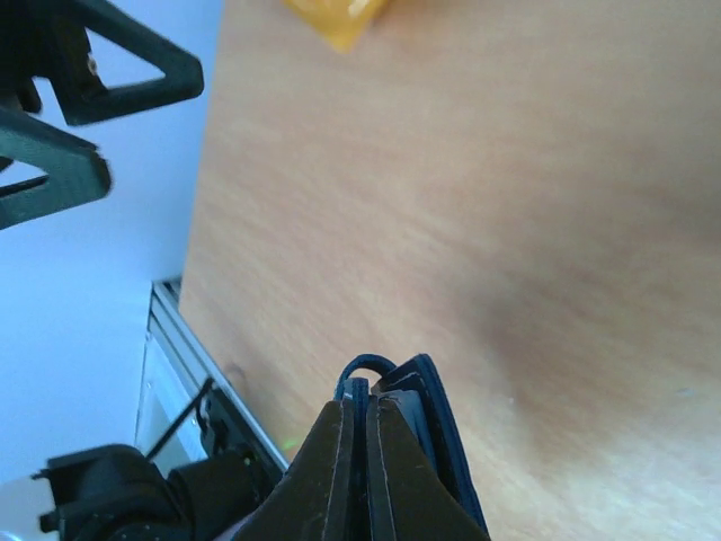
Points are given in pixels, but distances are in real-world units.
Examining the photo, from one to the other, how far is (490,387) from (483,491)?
52mm

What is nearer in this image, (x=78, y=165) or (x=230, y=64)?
(x=78, y=165)

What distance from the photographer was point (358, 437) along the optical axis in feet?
0.266

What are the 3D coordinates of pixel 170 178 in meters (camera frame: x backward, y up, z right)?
(-0.543, 0.109, -0.230)

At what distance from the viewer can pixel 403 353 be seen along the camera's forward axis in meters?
0.255

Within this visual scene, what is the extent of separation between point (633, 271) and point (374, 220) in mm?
145

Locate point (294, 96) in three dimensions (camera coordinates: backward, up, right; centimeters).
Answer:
(-33.7, 13.0, -4.8)

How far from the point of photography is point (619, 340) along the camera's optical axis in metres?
0.170

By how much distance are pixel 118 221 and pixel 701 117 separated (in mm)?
551

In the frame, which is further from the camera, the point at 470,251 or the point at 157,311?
the point at 157,311

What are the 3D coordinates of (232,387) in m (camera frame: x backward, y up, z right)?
(-0.421, -0.114, -0.119)

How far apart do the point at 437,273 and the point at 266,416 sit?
0.220m

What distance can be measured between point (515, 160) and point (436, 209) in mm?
49

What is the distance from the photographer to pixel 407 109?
25.1 centimetres

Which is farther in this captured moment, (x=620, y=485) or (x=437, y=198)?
(x=437, y=198)

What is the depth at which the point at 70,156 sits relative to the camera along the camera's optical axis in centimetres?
12.2

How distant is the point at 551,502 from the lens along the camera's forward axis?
0.624 ft

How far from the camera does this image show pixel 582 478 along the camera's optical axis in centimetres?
18.0

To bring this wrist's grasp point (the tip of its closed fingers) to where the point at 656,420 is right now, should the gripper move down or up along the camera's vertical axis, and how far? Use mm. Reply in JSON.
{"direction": "down", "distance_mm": 22}

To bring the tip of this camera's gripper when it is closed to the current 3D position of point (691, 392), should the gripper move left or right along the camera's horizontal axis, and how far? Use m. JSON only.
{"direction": "right", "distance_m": 0.116}

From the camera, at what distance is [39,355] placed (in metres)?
0.533

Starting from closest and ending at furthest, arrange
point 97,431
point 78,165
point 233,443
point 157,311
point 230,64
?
point 78,165, point 233,443, point 230,64, point 157,311, point 97,431

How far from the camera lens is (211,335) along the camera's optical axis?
0.457 m

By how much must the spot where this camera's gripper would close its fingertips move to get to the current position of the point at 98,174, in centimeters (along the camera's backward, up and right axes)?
(-3.1, 6.1, -7.5)

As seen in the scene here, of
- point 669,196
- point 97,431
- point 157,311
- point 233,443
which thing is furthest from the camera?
point 97,431

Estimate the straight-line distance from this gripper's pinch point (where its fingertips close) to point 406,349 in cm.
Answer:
16.1

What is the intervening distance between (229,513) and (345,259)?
0.214 m
